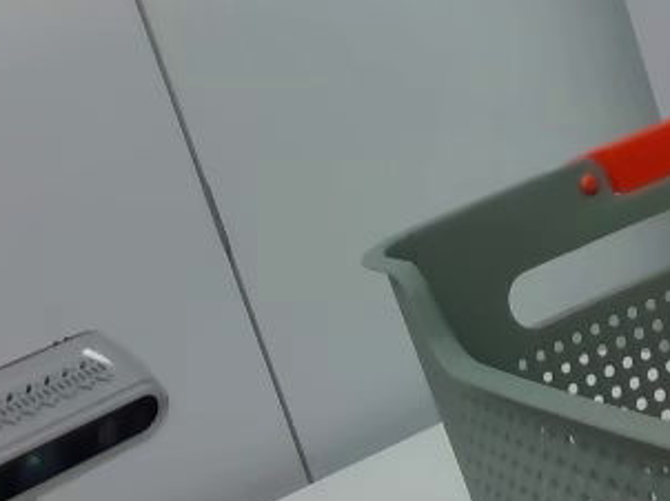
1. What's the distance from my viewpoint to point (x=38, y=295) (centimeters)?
88.6 cm
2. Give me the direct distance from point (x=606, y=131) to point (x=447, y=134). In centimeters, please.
12.7 cm
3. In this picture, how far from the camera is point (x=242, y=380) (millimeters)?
935 mm
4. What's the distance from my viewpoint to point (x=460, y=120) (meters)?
0.964 m
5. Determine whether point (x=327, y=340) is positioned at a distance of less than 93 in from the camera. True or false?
true
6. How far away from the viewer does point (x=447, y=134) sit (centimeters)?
96.2 cm
